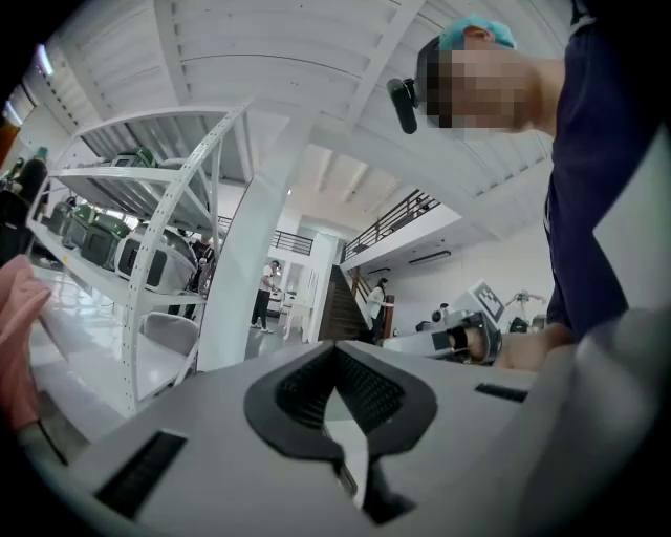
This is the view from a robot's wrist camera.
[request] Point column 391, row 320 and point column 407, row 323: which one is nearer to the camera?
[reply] Point column 391, row 320.
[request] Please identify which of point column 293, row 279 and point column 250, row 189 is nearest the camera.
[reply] Point column 250, row 189.
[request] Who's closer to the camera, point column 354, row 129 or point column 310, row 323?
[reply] Point column 354, row 129.
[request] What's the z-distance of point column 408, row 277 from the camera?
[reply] Roughly 4.26 m.
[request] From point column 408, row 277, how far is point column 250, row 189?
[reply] Roughly 4.40 m.
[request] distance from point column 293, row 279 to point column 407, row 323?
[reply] Roughly 3.95 m.
